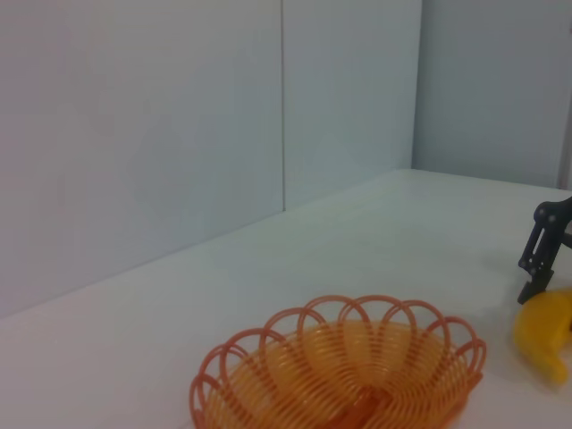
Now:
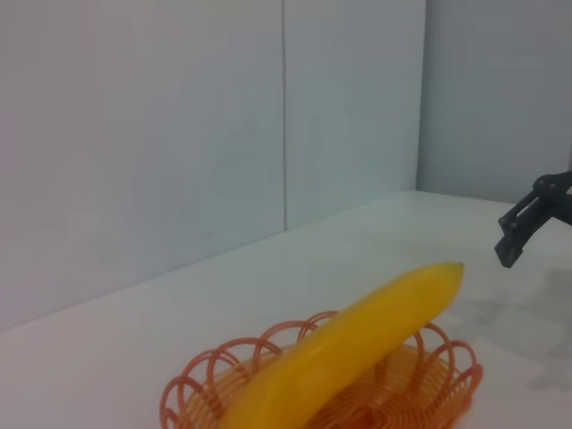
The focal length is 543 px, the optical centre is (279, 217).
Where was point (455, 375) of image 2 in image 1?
[452, 350]
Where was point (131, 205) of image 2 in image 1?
[131, 189]
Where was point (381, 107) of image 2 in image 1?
[375, 86]
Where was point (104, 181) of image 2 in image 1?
[103, 166]
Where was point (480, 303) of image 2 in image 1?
[475, 280]
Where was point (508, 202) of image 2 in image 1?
[502, 179]
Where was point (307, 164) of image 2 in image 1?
[303, 145]
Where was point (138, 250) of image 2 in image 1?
[138, 234]
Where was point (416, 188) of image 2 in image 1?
[412, 165]
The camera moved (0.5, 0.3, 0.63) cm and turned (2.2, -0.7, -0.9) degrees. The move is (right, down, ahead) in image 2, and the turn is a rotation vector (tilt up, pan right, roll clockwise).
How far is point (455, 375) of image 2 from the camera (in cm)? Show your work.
Same point in image 1: (452, 350)
Lens distortion: small
Corrected for the turn = (452, 350) rotated by (-2.2, 0.7, 0.9) degrees = (459, 376)
Shift in x = 459 - 455 = 4 px, too small to triangulate
Depth by eye ≈ 32.3 cm
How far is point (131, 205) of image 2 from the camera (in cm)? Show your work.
Same point in image 1: (131, 189)
Lens distortion: small
Corrected for the turn = (131, 189) rotated by (-2.2, 0.7, 0.9) degrees = (139, 208)
Shift in x = 139 - 131 = 8 px, too small to triangulate
Depth by eye ≈ 51.5 cm
